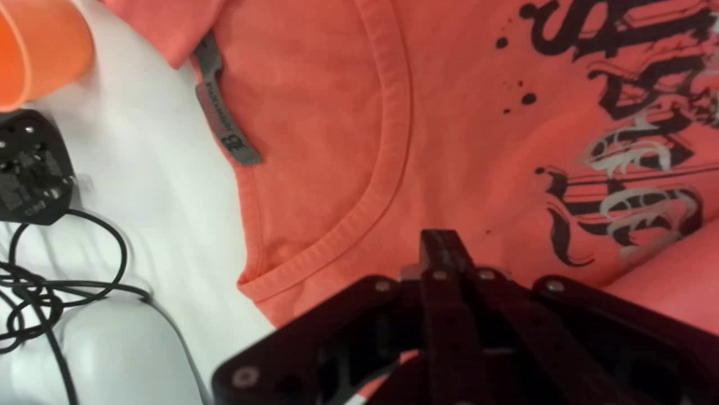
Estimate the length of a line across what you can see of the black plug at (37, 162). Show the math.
Actual size ≈ 6.4 cm
Edge pixels: (37, 111), (37, 224)
Apparent size = 224 − 111 = 113 px
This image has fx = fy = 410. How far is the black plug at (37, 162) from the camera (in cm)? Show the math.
Depth = focal length × actual size ÷ apparent size = 410 × 6.4 ÷ 113 = 23.2 cm
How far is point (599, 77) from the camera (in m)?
0.15
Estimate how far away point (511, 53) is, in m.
0.16
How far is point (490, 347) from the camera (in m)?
0.10
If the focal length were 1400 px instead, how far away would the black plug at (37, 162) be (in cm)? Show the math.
Depth = focal length × actual size ÷ apparent size = 1400 × 6.4 ÷ 113 = 79.3 cm
